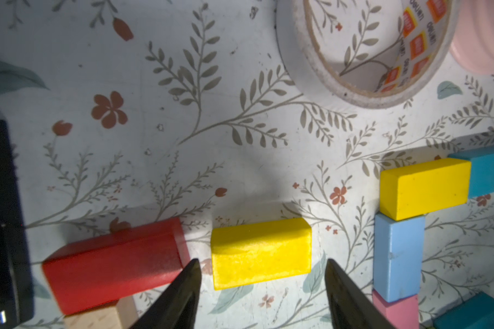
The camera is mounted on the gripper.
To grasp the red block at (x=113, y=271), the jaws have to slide left.
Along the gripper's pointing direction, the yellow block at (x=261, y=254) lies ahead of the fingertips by 0.01 m.
